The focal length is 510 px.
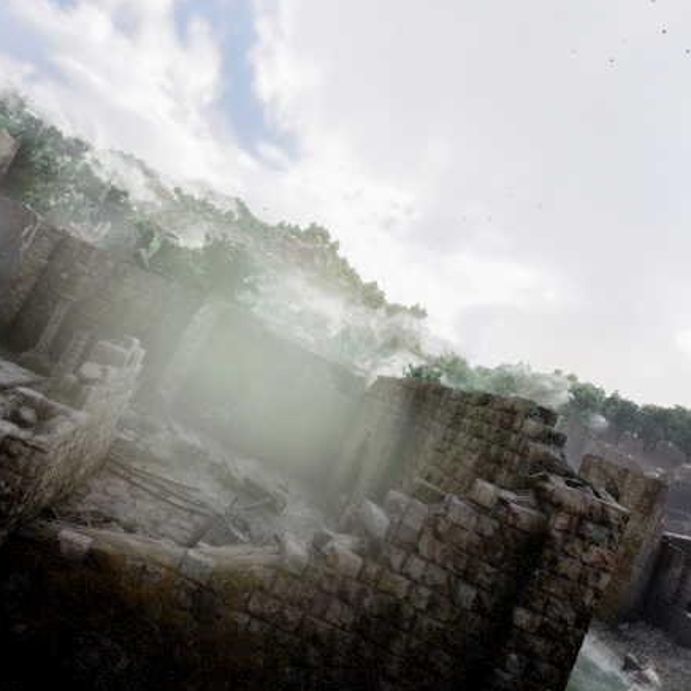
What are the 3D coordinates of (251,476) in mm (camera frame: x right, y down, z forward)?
(-3976, 5343, 21283)

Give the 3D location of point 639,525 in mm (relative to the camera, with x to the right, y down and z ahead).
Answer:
(22199, 13519, 41606)

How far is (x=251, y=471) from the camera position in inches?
850

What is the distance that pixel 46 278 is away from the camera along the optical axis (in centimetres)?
2642

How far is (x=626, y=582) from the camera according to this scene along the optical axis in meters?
41.0

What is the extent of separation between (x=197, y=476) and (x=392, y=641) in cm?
1225

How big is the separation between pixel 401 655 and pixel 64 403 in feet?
26.0

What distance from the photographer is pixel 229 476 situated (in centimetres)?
2005

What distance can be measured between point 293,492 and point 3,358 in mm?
15156

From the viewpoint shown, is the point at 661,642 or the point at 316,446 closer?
the point at 316,446

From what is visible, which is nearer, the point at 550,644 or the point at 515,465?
the point at 550,644

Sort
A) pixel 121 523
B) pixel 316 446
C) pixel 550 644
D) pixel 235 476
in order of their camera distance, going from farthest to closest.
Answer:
1. pixel 316 446
2. pixel 235 476
3. pixel 121 523
4. pixel 550 644

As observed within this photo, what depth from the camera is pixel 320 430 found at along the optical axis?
28998 millimetres

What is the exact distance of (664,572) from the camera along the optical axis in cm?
4277

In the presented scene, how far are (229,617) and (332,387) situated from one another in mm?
20267

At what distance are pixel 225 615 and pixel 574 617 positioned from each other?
606 centimetres

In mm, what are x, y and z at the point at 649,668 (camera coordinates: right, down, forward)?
(19359, 20597, 36047)

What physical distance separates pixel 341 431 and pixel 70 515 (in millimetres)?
18365

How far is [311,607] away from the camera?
922 centimetres

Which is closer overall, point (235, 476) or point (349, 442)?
point (235, 476)

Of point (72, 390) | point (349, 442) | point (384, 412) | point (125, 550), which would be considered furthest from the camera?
point (349, 442)

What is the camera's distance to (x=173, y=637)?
28.8 feet

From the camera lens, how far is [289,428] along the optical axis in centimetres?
2871
